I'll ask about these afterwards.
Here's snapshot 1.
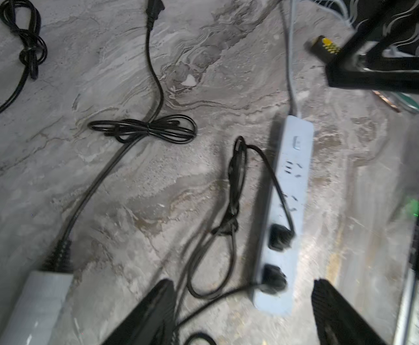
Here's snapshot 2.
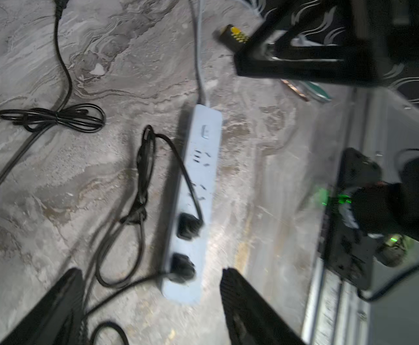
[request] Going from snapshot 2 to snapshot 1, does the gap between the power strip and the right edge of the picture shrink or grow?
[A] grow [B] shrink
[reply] [B] shrink
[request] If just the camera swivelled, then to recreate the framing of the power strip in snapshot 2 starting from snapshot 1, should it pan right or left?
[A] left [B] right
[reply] [B] right
